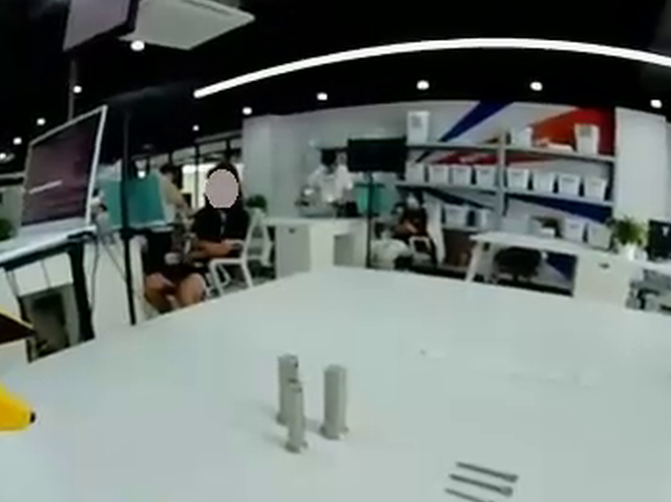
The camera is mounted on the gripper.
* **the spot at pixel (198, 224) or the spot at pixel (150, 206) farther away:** The spot at pixel (198, 224).
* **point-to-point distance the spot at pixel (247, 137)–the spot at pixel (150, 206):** 4.66 m.
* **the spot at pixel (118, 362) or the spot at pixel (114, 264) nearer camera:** The spot at pixel (118, 362).
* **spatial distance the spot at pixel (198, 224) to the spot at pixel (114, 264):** 0.73 m.
